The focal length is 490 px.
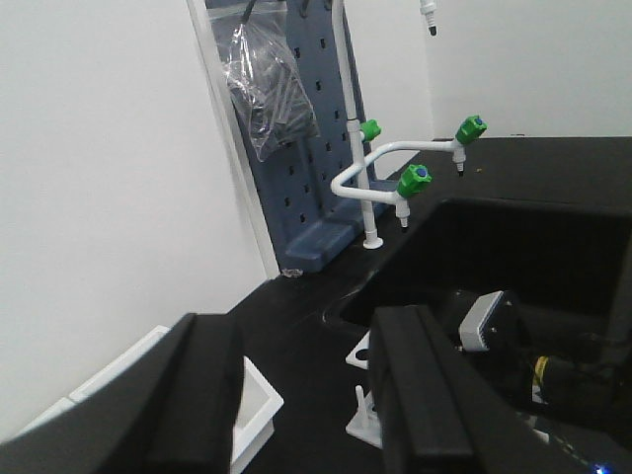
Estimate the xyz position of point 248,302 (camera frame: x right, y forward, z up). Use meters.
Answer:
(-0.125, 0.956, -0.167)

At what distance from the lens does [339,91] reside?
3.660ft

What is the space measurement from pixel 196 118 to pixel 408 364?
2.641 feet

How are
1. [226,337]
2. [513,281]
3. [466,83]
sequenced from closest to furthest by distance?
[226,337]
[513,281]
[466,83]

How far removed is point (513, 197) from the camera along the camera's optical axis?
3.673 ft

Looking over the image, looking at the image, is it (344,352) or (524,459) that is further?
(344,352)

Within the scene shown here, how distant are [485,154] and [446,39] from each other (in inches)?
14.27

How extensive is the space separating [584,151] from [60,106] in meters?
1.214

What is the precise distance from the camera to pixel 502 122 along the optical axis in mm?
1470

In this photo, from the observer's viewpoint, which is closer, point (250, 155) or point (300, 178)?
point (250, 155)

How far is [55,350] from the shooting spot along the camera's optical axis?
686mm

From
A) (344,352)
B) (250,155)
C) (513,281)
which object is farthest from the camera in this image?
(513,281)

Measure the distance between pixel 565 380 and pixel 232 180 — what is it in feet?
2.109

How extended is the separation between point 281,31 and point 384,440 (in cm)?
92.3

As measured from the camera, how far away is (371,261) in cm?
100.1

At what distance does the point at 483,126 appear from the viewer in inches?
36.20

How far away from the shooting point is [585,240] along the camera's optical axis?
100.5cm

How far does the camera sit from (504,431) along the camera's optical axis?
0.076m

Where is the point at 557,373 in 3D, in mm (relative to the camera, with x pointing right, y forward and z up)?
(232, 467, -147)

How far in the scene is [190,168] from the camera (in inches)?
33.14

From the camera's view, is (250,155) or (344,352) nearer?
(344,352)

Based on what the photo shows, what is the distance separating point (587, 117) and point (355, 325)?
0.951 metres

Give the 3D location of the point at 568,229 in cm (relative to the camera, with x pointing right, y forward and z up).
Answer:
(53.1, 102.1, -2.3)
